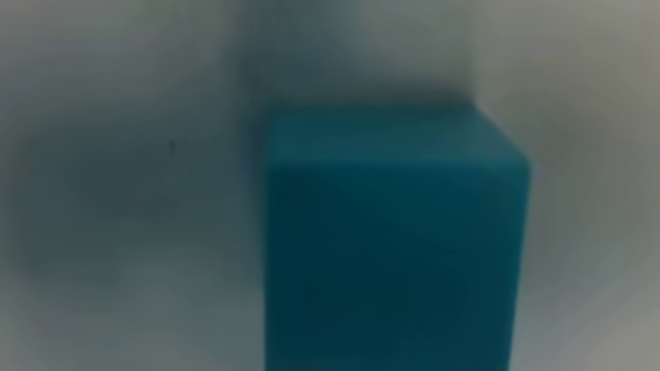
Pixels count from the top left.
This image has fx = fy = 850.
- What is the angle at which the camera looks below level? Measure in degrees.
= 78
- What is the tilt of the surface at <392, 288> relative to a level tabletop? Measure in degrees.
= 2
